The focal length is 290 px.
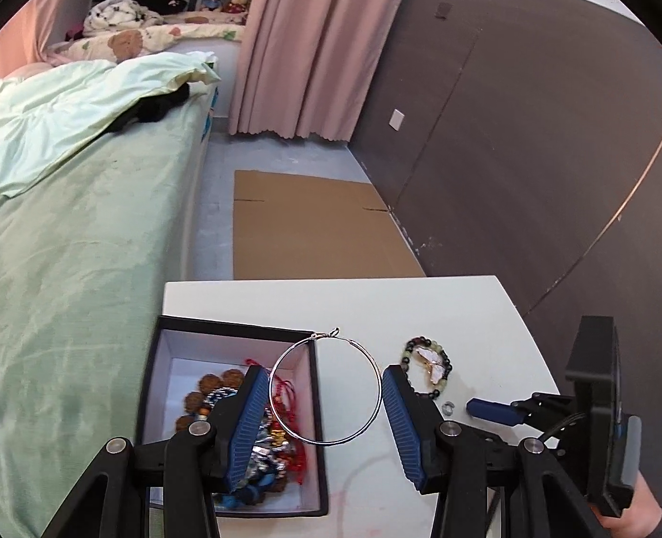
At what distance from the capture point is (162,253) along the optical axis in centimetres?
29.1

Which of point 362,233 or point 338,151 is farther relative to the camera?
point 338,151

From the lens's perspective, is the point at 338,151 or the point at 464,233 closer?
the point at 464,233

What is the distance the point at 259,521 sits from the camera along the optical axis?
0.14 meters

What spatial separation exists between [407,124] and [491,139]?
49.5cm

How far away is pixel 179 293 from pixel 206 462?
0.697ft

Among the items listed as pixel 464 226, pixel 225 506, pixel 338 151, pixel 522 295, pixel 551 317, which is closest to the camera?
pixel 225 506

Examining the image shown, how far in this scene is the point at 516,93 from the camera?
0.64m

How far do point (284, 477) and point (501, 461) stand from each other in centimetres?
13.7

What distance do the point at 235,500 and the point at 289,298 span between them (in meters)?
0.19

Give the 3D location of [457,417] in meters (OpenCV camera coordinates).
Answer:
(0.121, 0.138, 0.234)

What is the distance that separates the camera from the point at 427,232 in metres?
1.09

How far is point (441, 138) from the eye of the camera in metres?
0.99

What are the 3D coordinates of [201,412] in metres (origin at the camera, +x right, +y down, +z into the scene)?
(-0.082, 0.090, 0.157)

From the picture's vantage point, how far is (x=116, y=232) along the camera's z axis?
27.0 centimetres

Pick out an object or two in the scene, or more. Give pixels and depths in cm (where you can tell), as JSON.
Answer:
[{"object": "dark wall", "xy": [536, 132], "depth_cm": 60.9}, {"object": "open black jewelry box", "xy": [157, 370], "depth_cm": 15.4}, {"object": "green cover", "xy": [35, 275]}, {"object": "large silver hoop earring", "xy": [371, 370]}]

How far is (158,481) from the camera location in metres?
0.06

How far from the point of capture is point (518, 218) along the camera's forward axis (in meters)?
0.70
